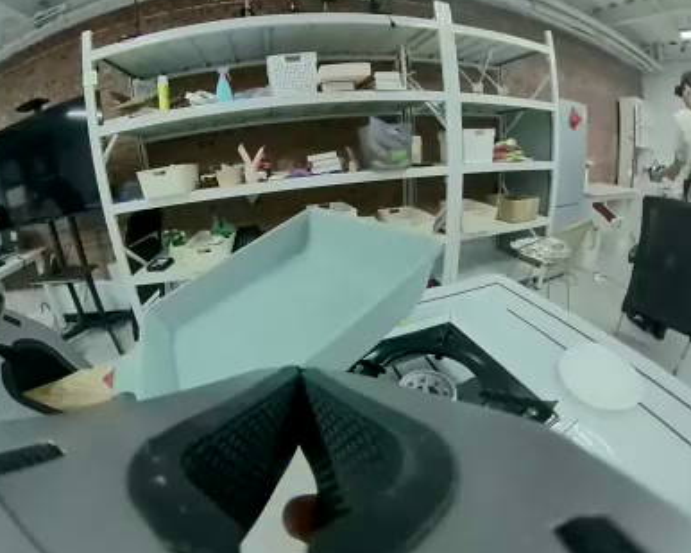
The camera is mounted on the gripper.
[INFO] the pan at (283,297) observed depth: 24 centimeters.
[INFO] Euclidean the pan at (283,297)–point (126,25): 262 centimeters.
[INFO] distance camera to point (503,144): 167 centimeters.
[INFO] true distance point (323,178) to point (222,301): 123 centimeters.
